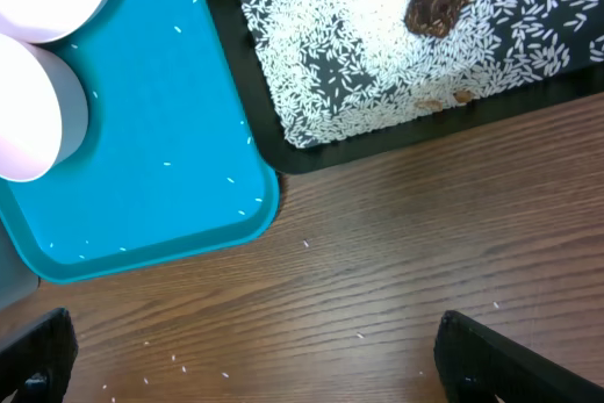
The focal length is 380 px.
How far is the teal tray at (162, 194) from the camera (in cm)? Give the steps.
Real size ≈ 20.9 cm
Edge pixels: (71, 35), (161, 261)
Size in the image = √((161 - 71)² + (261 - 35)²) = 243 px
Distance from the camera = focal length × real size / size in the image = 380 × 20.9 / 243 = 32.7 cm
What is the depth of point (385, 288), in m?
0.30
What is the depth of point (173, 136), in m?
0.31
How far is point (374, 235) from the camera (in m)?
0.29
